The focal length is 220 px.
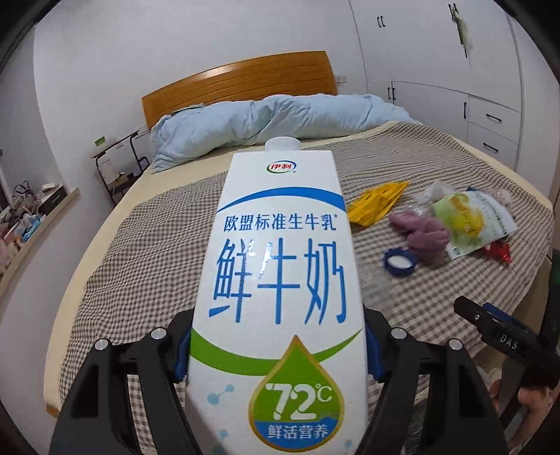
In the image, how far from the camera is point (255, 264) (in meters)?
0.097

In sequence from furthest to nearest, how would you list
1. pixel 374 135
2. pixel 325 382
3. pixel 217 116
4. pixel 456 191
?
pixel 217 116
pixel 374 135
pixel 456 191
pixel 325 382

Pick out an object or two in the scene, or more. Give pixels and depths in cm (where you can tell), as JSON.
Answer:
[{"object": "cluttered windowsill", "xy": [28, 210]}, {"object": "white milk carton", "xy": [280, 280], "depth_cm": 9.2}, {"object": "checked bedspread", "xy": [147, 245], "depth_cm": 53.9}, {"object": "yellow wrapper", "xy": [378, 203], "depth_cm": 46.0}, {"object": "pale blue duvet", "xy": [266, 123], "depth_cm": 96.3}, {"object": "green-and-white bag", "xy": [473, 221]}]

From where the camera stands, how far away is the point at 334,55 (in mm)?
1559

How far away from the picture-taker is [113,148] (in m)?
1.346

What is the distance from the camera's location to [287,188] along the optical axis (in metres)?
0.126

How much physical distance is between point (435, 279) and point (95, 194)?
6.767 feet

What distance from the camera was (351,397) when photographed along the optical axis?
0.060 metres

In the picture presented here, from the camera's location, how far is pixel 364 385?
0.062 metres

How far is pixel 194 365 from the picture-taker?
0.071m

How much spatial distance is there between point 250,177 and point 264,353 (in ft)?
0.337

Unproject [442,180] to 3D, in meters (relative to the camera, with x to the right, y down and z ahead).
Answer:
(0.526, -0.179, 0.522)

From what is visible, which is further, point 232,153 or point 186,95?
point 186,95

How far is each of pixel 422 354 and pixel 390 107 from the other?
4.161ft

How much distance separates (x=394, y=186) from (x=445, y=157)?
0.430 m

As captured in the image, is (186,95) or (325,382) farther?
(186,95)

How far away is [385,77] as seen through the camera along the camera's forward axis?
4.826 ft

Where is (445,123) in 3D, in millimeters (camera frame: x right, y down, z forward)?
(1289, -870, 1097)
